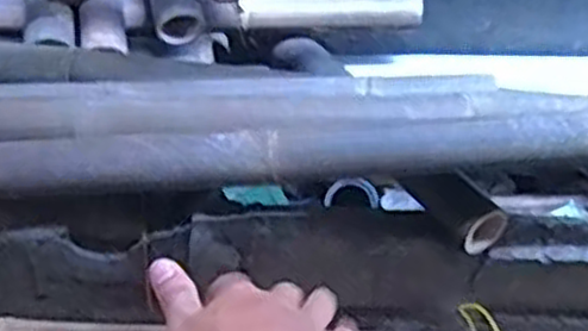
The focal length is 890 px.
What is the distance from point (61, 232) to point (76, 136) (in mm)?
280

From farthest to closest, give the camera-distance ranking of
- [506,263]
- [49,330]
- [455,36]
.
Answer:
1. [455,36]
2. [506,263]
3. [49,330]

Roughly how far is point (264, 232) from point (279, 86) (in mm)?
246

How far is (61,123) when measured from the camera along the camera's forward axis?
3.918 feet

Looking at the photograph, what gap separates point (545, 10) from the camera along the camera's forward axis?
1.650 metres

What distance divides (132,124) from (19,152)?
150 mm

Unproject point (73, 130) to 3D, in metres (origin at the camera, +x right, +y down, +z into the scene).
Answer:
(-0.293, -0.047, 1.184)

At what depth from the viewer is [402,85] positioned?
4.250 ft

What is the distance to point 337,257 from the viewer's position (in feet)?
4.408

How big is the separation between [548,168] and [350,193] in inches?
18.44

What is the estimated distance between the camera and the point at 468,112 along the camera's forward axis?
1.180 m

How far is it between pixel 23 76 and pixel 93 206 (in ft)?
0.736

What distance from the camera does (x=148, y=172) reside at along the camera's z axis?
1.120m

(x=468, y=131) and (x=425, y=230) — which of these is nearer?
(x=468, y=131)

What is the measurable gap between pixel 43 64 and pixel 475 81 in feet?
2.108

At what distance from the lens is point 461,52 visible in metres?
1.739

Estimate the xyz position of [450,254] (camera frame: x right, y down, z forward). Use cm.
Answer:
(23.9, 13.5, 136.1)

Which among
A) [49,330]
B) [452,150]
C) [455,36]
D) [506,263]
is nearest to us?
[49,330]

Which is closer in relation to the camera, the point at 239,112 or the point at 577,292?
the point at 239,112

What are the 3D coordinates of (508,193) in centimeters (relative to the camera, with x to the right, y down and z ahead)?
(48.8, 6.4, 202.2)

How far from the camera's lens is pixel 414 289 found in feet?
4.472

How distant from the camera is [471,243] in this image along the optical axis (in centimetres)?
128.3

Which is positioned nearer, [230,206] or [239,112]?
[239,112]
